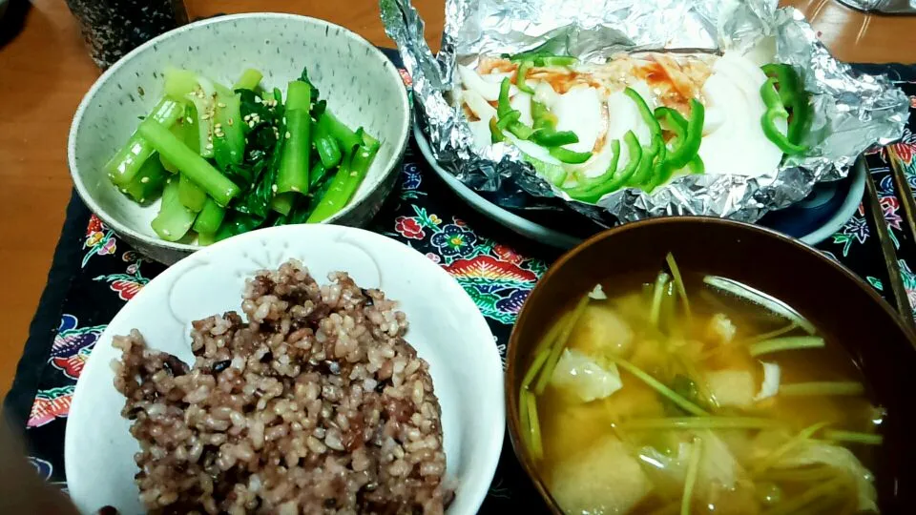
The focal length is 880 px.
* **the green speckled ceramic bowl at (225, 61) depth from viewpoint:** 16.6 inches.
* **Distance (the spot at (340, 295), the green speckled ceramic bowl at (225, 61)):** 6.8 inches.
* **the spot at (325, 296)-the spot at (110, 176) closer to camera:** The spot at (325, 296).
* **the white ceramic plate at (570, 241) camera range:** 14.3 inches.
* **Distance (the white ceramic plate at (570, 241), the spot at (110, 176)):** 7.9 inches.
